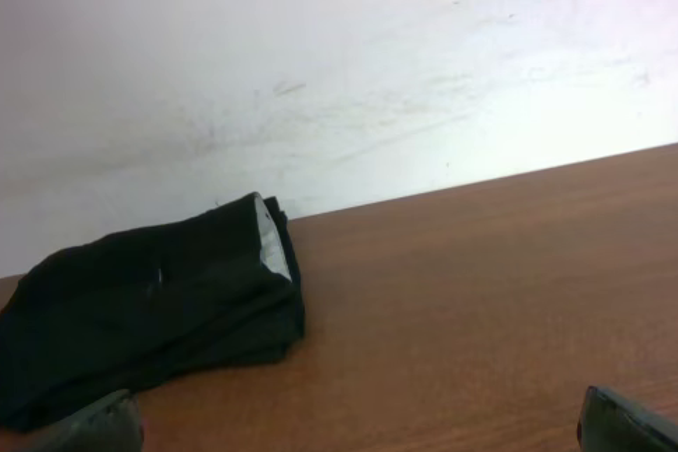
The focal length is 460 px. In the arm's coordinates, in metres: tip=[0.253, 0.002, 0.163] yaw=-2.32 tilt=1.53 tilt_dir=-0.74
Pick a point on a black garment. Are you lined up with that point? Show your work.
Black garment: pixel (158, 302)
Where the gripper would land if it went straight down: below the picture
Offset right in the picture ≈ -0.193 m
Offset up in the picture ≈ 0.244 m
Picture right, in the arm's axes = (cos(yaw), sin(yaw)) = (cos(-2.32), sin(-2.32)) = (-0.681, -0.732)
Picture up, in the arm's axes = (-sin(yaw), cos(yaw)) = (0.732, -0.681)
Move = offset right * picture right + offset up * picture up = -0.193 * (-0.681, -0.732) + 0.244 * (0.732, -0.681) = (0.310, -0.025) m
Target = tip + move = (0.253, 0.002) + (0.310, -0.025) = (0.563, -0.023) m
Distance to move = sqrt(0.310^2 + (-0.025)^2) = 0.311 m
Lined up (within 0.02 m)? 0.311 >= 0.02, so no
